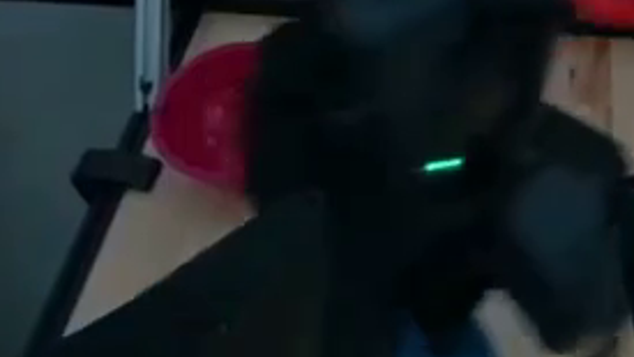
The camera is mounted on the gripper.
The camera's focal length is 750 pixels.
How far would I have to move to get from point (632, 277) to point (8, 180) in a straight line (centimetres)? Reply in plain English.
Point (632, 277) and point (8, 180) sit about 159.2 centimetres from each other.

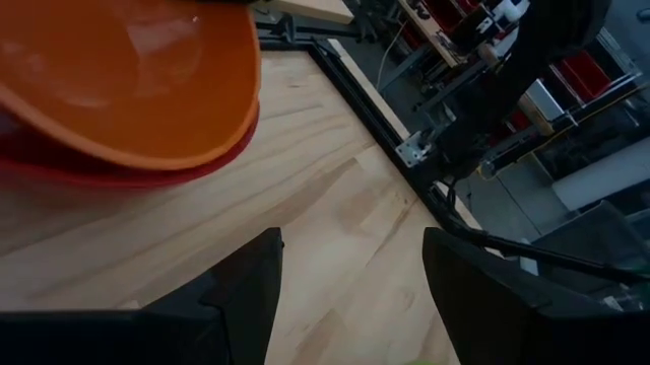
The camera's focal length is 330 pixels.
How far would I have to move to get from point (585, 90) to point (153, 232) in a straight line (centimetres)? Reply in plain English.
Point (585, 90) and point (153, 232) sit about 438.8 centimetres from each other.

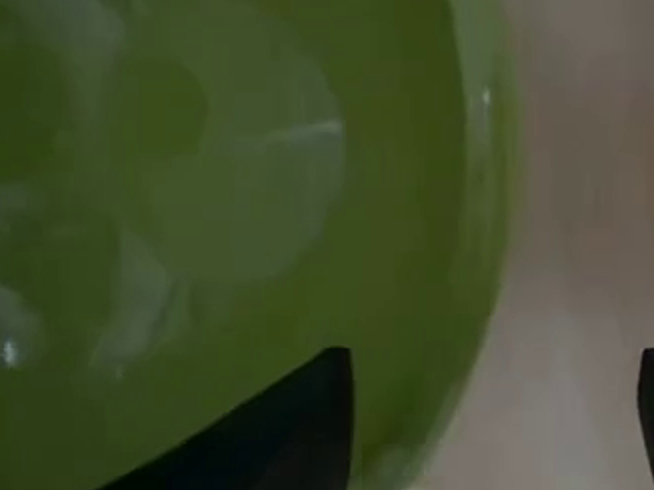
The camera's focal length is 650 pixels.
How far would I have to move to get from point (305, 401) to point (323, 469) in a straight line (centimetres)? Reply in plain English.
Point (305, 401) and point (323, 469) sit about 1.0 centimetres from each other.

